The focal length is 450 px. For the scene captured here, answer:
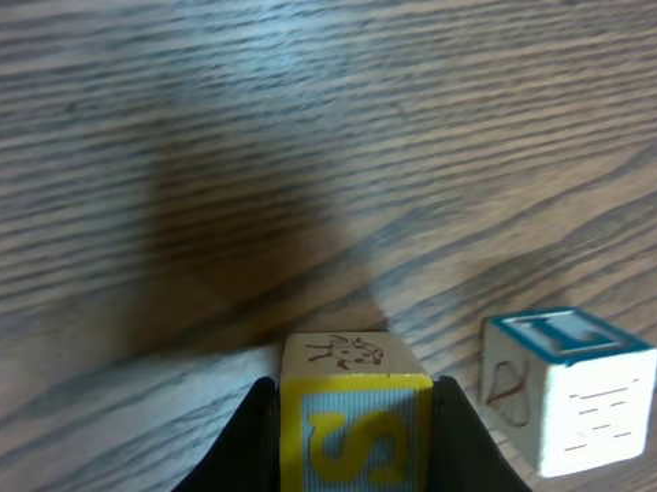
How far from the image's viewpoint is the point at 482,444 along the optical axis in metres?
0.065

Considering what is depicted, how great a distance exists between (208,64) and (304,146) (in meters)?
0.027

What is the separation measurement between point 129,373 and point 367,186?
0.074m

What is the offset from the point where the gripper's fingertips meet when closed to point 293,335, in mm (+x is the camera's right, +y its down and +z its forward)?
(-12, -11, 18)

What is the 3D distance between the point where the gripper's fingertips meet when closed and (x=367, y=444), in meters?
0.015

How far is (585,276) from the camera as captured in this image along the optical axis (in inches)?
5.09

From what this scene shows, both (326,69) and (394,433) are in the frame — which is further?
(326,69)

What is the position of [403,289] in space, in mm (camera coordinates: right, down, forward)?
(20, 12, 118)

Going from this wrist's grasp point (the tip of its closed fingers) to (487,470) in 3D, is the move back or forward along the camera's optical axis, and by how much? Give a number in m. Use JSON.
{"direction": "back", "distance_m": 0.036}

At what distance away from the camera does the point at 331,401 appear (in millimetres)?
80

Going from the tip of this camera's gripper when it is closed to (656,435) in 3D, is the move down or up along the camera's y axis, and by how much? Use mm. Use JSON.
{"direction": "down", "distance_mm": 33}

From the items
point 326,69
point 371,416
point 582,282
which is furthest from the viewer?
point 582,282

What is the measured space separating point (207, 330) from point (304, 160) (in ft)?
0.156

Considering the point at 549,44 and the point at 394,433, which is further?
the point at 549,44

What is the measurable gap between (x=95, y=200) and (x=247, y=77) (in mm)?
43

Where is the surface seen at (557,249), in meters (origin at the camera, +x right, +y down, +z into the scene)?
(0.066, 0.001, 0.125)

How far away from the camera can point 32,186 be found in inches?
3.78

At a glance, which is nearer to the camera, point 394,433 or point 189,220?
point 394,433

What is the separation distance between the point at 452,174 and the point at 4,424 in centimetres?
12.3

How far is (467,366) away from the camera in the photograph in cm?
12.8

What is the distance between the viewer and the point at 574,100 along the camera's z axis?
0.380ft

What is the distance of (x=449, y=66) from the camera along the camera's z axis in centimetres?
10.8

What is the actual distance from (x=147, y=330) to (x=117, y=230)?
0.97 inches

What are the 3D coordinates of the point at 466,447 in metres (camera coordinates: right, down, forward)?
(0.021, 0.031, 0.066)

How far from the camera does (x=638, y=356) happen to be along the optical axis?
0.333 ft

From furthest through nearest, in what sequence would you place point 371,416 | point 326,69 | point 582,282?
point 582,282, point 326,69, point 371,416

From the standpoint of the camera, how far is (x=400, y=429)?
81mm
